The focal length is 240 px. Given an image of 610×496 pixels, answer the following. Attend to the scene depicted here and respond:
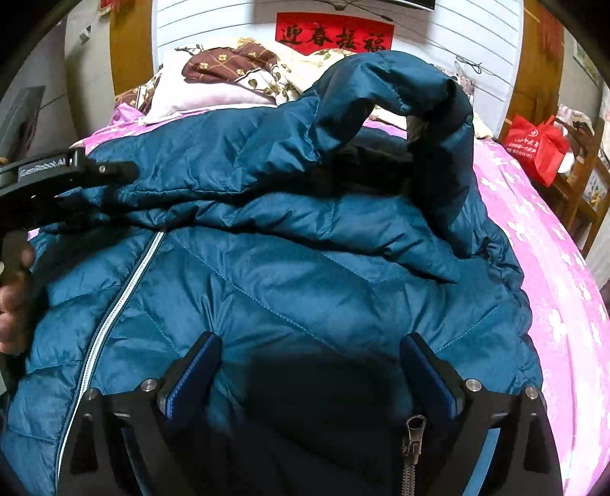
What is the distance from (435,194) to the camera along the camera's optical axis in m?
0.126

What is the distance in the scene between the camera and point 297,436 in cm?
7.8

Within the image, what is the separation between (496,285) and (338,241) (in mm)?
118

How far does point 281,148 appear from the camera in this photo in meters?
0.114

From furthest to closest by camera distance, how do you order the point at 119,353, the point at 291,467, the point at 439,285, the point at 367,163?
1. the point at 367,163
2. the point at 439,285
3. the point at 119,353
4. the point at 291,467

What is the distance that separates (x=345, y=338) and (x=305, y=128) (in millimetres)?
113

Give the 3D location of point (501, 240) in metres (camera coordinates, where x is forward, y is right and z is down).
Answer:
(0.141, 0.156, -0.024)

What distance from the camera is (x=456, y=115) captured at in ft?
0.276

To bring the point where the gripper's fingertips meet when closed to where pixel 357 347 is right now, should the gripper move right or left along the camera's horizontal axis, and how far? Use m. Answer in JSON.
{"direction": "right", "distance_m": 0.023}

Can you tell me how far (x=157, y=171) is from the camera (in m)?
0.133

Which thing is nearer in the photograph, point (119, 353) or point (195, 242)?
point (119, 353)

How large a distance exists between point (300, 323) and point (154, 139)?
19.7 centimetres

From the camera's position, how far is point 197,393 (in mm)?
75

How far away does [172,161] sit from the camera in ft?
0.439

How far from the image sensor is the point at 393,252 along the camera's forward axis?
0.134 meters

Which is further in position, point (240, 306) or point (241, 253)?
point (241, 253)

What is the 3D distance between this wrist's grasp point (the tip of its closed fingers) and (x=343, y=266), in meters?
0.045

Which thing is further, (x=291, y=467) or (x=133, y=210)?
(x=133, y=210)

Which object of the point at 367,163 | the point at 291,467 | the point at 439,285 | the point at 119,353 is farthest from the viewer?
the point at 367,163

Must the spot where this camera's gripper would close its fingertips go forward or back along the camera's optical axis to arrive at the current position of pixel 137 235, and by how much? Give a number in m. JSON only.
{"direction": "forward", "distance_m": 0.022}

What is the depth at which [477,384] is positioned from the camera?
6.0 cm

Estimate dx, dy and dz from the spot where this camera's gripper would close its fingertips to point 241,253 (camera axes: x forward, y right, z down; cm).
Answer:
(0.6, -4.0, -4.7)

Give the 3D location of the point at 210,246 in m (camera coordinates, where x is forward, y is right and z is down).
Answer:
(0.140, -0.061, -0.015)

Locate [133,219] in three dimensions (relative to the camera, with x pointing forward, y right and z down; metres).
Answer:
(0.147, -0.138, -0.040)

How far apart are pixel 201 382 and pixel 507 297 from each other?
0.187 m

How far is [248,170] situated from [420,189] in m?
0.107

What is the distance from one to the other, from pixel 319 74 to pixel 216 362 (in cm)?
92.5
